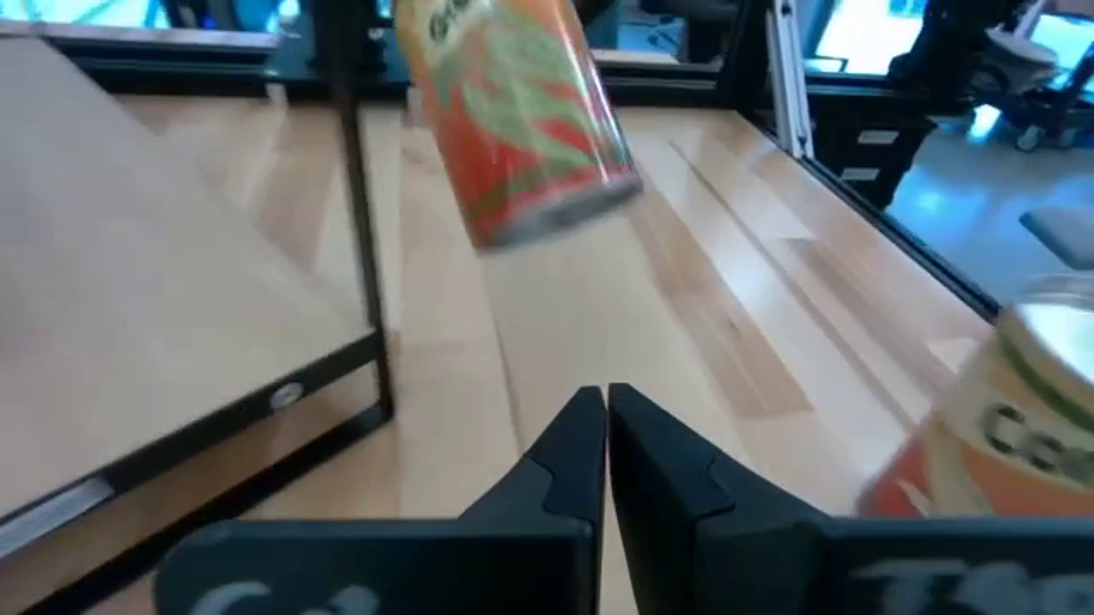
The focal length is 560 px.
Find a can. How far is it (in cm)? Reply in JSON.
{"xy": [496, 52], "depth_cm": 17.9}
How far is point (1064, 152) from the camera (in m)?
3.171
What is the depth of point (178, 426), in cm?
15.1
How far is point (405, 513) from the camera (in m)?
0.188
